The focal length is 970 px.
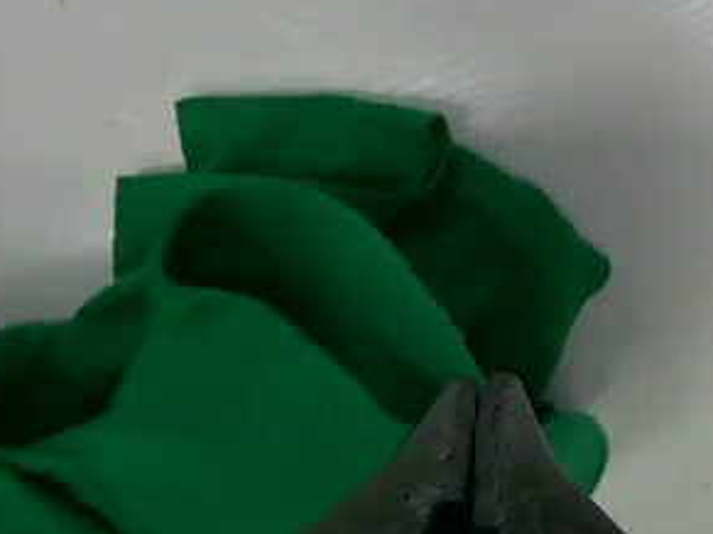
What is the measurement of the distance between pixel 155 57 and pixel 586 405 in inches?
8.28

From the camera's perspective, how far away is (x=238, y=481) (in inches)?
13.32

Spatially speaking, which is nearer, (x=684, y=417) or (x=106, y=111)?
(x=684, y=417)

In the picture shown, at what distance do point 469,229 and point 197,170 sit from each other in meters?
0.107

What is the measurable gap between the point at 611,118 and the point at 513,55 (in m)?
0.042

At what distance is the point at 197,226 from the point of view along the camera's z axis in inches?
13.95

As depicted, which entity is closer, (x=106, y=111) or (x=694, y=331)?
(x=694, y=331)

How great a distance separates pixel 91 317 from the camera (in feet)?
1.271

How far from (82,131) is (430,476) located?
12.87 inches

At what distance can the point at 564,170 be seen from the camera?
1.130 feet

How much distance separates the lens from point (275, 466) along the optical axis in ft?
1.100

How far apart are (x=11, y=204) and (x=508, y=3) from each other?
0.217 m

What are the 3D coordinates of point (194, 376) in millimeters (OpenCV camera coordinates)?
(-53, 37, 338)

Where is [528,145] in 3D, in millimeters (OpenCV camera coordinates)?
(62, -44, 347)

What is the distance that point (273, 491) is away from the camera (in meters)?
0.337

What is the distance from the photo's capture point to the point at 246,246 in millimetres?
349

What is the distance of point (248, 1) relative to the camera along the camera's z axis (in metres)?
0.369

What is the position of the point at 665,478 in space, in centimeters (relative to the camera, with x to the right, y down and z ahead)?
(11.7, 8.1, 35.5)

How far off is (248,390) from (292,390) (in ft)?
0.049

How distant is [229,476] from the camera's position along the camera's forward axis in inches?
13.32

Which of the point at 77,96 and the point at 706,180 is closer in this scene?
the point at 706,180
